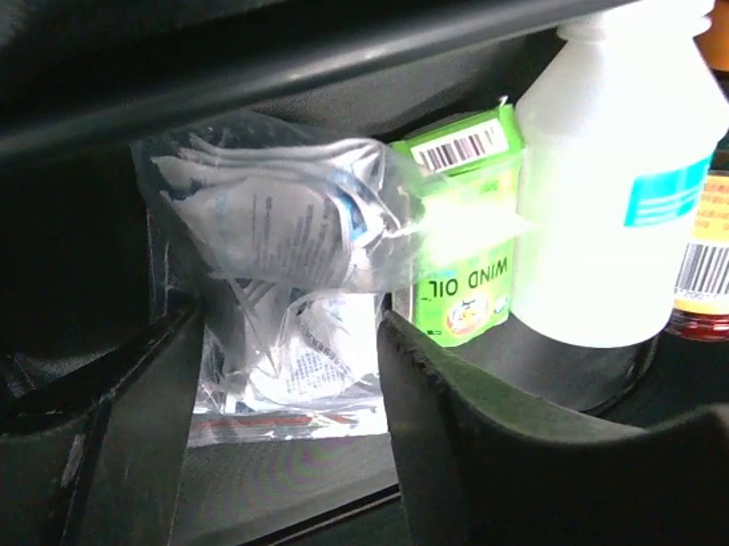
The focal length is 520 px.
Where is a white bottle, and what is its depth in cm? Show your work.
Location: (616, 180)
Endpoints: (523, 160), (709, 165)
Apparent size = √((709 - 523)² + (165 - 160)²) = 186 px
True size ≈ 4.1 cm
Distance from the camera = focal length · true size / apparent size = 520 · 4.1 / 186 = 11.5 cm
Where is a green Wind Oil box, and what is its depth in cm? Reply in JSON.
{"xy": [470, 231], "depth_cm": 13.0}
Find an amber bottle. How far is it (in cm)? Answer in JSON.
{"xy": [709, 259], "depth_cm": 14.7}
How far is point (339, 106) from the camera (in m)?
0.131
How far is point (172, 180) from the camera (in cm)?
10.9
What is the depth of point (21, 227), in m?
0.124
